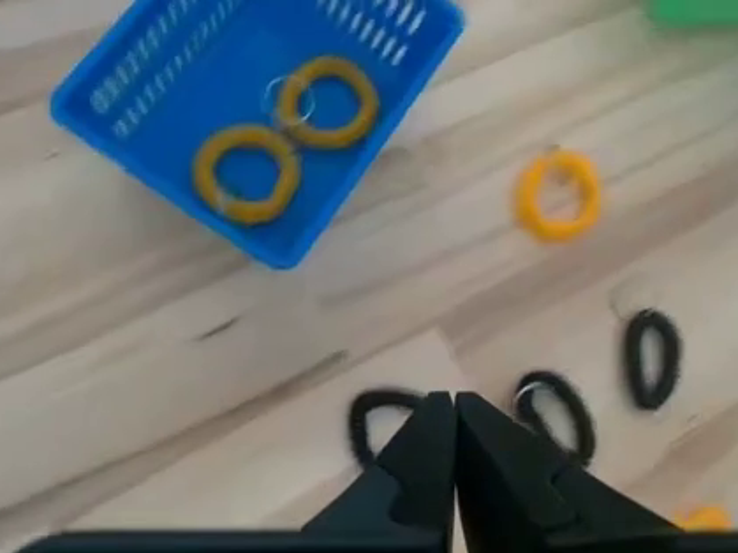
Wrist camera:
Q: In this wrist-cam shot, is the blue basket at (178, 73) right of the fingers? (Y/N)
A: N.
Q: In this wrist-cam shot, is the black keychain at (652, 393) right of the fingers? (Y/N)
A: Y.
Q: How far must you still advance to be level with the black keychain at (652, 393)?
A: 20.7 centimetres.
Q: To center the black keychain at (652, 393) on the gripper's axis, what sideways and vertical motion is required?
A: Right by 13.6 centimetres and down by 10.0 centimetres.
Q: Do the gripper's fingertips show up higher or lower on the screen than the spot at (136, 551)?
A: Higher.
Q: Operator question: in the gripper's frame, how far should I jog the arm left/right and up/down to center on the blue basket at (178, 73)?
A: Left by 12.0 centimetres and up by 7.5 centimetres.
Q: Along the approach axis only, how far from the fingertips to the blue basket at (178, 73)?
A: 20.2 centimetres.
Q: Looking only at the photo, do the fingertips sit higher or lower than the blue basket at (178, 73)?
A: Lower.
